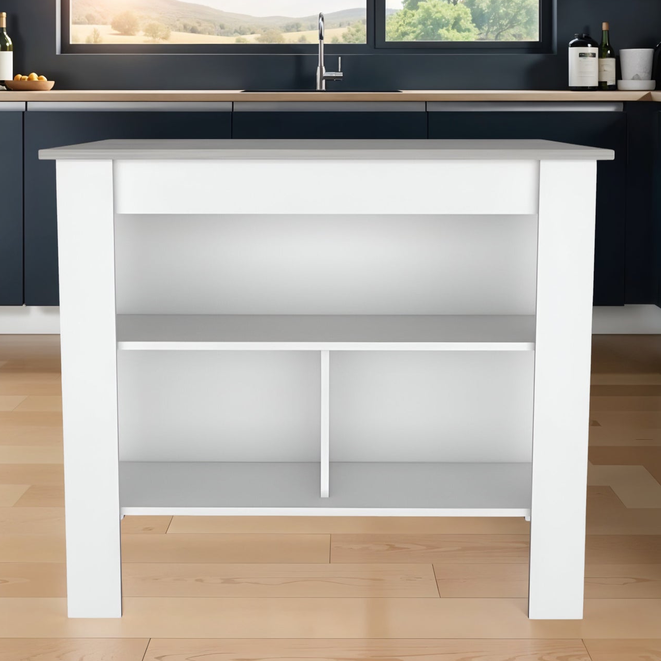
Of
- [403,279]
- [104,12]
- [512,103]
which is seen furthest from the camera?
[104,12]

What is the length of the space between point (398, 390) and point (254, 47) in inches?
107

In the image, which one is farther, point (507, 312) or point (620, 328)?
point (620, 328)

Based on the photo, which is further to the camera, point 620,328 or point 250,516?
point 620,328

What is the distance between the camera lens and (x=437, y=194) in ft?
5.27

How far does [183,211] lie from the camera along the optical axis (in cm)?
161

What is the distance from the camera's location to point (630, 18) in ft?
13.7

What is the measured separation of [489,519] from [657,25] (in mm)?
2843

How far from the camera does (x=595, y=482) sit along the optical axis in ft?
7.66

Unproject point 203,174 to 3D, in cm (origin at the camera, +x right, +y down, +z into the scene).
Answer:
(-21, -25, 160)

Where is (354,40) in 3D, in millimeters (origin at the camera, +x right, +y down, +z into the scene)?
(108, -1290, 4371)

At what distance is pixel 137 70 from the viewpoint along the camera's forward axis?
13.9 ft

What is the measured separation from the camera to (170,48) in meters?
4.32

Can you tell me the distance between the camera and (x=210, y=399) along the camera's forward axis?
6.51 ft

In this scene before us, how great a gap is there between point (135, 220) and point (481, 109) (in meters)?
2.08

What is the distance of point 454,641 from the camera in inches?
63.1

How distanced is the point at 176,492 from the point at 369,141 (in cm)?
82

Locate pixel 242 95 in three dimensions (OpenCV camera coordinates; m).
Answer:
(-0.33, -0.88, 3.66)

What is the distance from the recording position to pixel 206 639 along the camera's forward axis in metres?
1.61

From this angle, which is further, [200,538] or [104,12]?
[104,12]

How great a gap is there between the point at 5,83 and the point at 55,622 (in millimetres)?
2777

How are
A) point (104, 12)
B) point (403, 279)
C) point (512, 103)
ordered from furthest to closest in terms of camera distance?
point (104, 12), point (512, 103), point (403, 279)

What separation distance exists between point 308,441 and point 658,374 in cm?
177
